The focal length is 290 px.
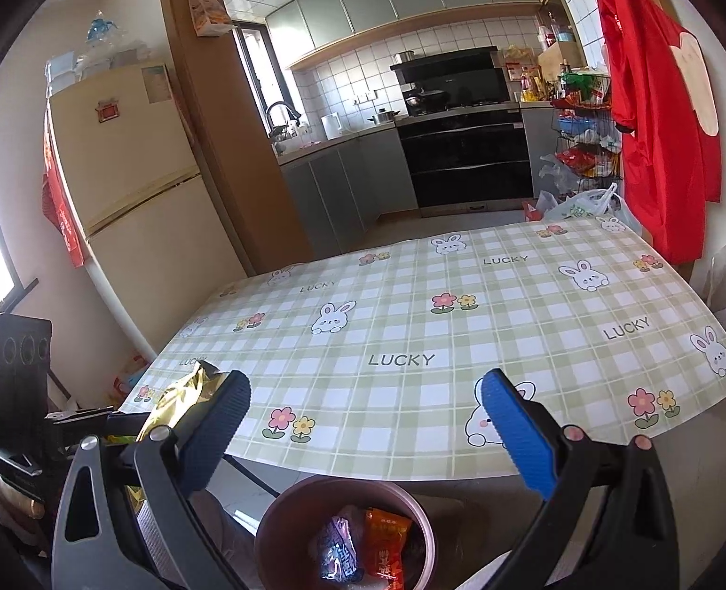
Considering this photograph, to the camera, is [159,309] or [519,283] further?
[159,309]

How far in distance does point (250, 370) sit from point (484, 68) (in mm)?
2586

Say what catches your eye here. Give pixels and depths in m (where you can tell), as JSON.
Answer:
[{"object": "checked tablecloth", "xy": [399, 330], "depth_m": 0.456}, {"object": "wrappers", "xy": [384, 549]}]

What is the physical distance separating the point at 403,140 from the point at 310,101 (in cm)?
125.5

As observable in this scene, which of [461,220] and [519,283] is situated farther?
[461,220]

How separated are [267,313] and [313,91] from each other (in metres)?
2.726

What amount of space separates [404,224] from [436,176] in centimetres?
45.7

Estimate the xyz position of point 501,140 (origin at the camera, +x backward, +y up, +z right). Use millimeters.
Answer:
(-1650, 1083, 967)

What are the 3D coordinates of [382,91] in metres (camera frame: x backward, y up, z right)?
(-2.183, 1.871, 0.177)

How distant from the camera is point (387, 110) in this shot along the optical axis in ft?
7.484

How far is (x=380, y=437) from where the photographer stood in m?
0.306

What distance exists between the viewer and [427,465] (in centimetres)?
25.8

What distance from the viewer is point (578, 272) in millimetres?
419

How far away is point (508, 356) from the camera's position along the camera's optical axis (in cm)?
34.2

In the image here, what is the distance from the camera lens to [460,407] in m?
0.306

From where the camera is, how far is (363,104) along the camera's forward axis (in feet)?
7.594

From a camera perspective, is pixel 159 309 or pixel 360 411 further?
pixel 159 309

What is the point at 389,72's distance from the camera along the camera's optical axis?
2044 mm
